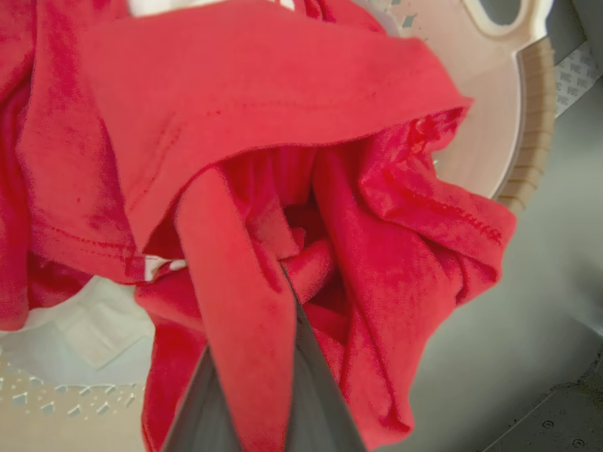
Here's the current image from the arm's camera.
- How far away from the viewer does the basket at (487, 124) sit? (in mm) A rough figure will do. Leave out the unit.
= 150
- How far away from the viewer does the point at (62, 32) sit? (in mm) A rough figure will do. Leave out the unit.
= 128
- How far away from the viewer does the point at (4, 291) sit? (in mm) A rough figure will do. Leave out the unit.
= 121
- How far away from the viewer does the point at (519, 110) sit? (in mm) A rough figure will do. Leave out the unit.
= 140
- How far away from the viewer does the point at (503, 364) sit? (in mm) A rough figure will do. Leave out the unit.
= 348
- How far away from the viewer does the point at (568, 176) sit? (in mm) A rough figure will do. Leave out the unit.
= 363
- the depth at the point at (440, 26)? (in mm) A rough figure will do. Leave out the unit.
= 160
